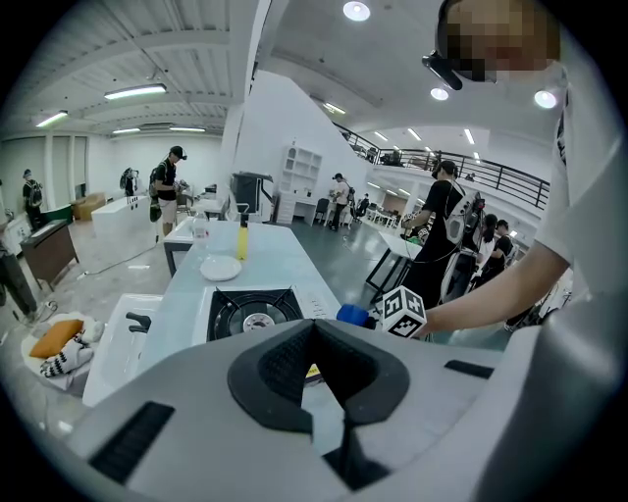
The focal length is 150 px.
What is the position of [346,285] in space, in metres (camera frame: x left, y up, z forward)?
(-0.505, -0.555, 2.029)

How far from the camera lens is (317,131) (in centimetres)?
321.9

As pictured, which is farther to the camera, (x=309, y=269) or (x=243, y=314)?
(x=309, y=269)

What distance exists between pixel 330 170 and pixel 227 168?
2.689 m

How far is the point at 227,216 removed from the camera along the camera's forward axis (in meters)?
1.901

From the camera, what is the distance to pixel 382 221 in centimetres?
567.1

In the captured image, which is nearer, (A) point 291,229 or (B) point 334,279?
(B) point 334,279

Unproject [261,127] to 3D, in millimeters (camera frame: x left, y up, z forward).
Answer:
(1132, 2710, 2690)

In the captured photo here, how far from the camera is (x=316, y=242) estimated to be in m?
3.085

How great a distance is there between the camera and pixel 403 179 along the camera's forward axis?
455.0 centimetres

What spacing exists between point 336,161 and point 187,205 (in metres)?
4.175

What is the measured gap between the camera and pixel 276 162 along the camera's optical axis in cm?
319.7

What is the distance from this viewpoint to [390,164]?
514.9cm

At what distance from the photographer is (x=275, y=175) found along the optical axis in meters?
3.334

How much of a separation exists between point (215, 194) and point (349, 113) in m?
7.565

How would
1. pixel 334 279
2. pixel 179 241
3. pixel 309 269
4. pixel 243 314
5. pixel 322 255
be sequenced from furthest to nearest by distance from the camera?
pixel 322 255
pixel 334 279
pixel 179 241
pixel 309 269
pixel 243 314

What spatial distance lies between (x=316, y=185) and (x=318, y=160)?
0.682 metres

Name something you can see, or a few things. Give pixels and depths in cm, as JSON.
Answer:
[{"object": "yellow bottle", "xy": [241, 239], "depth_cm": 56.6}, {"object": "white plate", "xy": [221, 267], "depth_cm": 50.7}, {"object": "stove", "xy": [258, 315], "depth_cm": 30.6}]
